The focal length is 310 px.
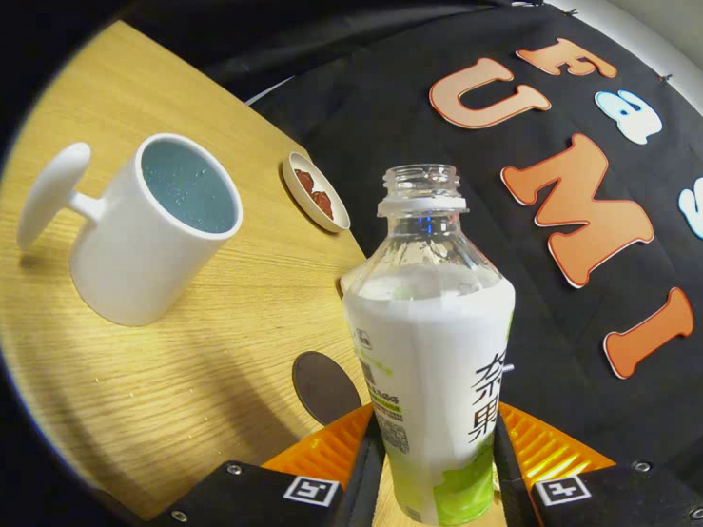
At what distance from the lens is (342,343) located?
0.378 meters

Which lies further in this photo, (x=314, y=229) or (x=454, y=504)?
(x=314, y=229)

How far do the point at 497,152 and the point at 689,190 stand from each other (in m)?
0.612

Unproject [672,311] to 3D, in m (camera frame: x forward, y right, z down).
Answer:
(0.455, 0.775, 0.133)

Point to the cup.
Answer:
[151,226]

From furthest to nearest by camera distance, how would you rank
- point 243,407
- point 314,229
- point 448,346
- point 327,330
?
point 314,229
point 327,330
point 243,407
point 448,346

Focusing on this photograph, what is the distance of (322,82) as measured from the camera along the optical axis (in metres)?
0.913

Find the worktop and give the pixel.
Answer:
(137,380)

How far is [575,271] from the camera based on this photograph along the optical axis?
0.566m

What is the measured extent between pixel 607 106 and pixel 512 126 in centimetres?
36.6

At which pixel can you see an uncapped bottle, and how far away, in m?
[429, 349], 0.082 m

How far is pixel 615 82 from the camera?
1.929 ft

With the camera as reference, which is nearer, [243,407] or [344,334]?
[243,407]

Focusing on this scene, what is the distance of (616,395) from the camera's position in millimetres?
486

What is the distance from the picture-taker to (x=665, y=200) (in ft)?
1.616

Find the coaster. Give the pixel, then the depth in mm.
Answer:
(322, 387), 296 mm

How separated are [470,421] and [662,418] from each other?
92.9 centimetres

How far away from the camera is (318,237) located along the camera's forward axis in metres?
0.524

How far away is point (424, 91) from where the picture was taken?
78.3 centimetres

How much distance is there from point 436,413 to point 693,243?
0.936 metres

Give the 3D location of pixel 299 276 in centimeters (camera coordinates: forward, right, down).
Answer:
(40.8, -7.0, 1.8)
